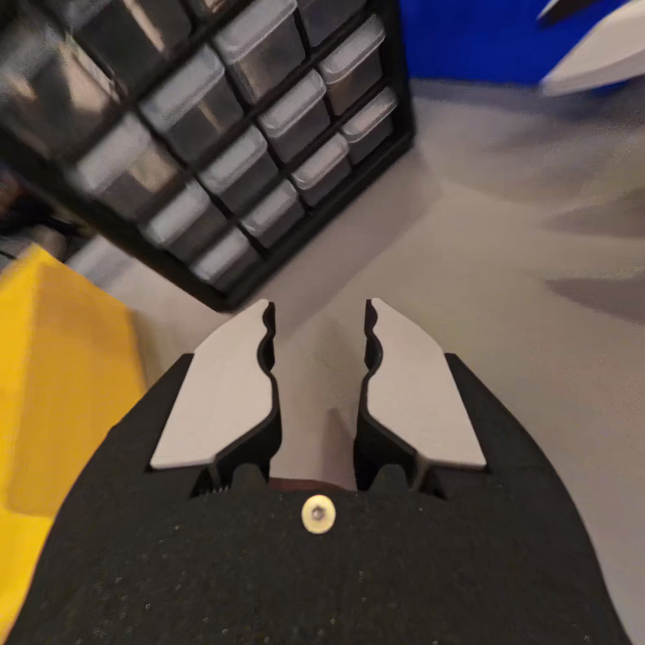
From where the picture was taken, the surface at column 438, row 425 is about 6.9 cm away.
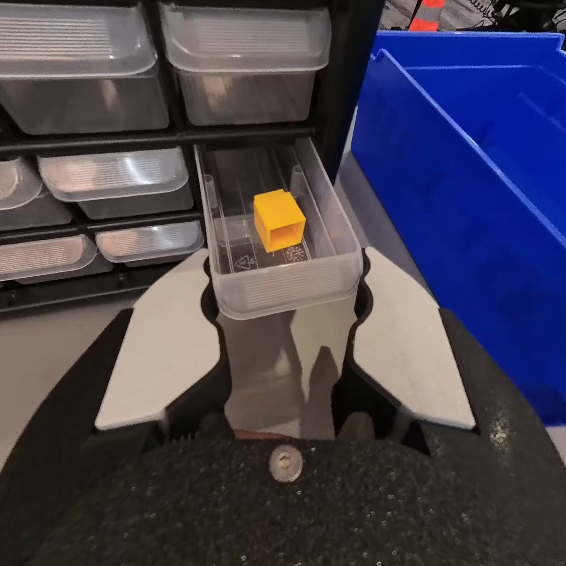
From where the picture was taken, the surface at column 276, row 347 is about 18.8 cm away.
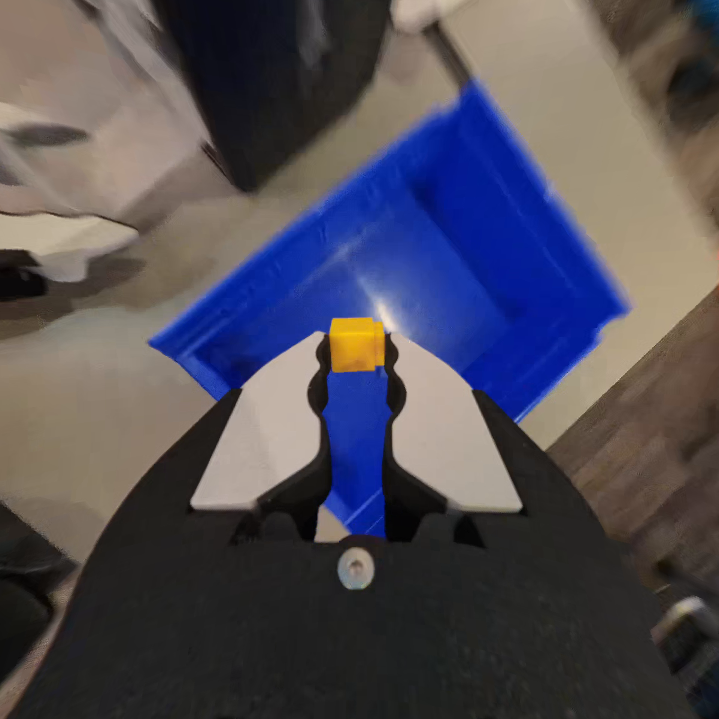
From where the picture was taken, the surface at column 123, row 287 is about 26.8 cm away.
